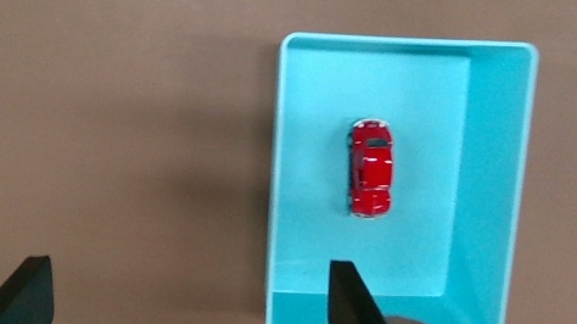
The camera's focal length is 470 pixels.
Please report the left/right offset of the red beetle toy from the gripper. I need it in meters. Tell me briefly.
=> 0.173 m to the right, roughly.
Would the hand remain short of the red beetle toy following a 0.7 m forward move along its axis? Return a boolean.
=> False
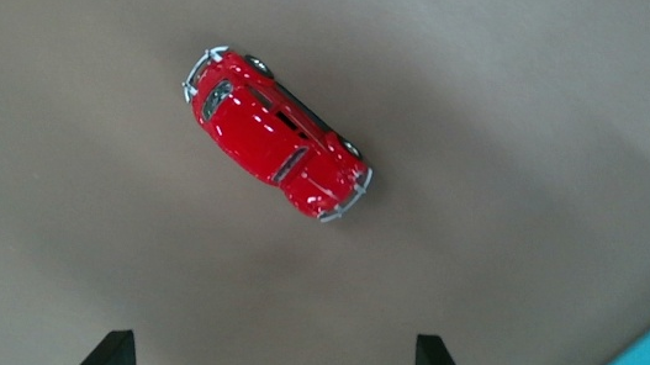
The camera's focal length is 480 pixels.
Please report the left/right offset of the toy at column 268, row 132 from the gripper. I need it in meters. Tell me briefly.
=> 0.010 m to the left, roughly.
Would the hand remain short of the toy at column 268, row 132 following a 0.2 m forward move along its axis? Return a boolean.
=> False
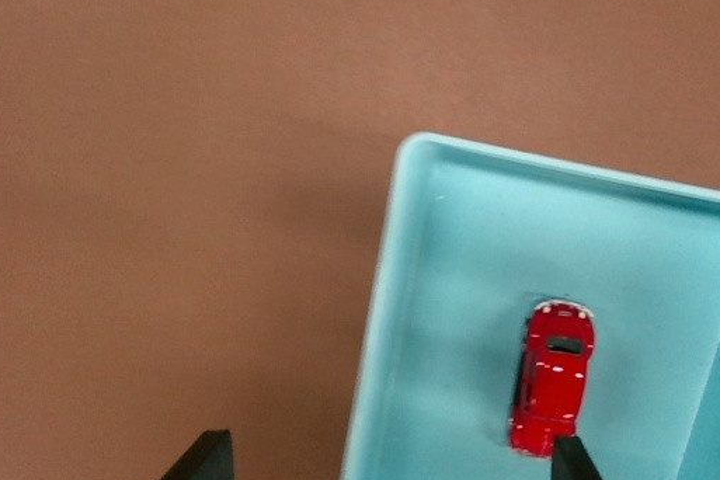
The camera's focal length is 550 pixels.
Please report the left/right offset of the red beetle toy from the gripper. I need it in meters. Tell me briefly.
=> 0.094 m to the right, roughly.
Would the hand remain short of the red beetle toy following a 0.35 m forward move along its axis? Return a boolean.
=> False
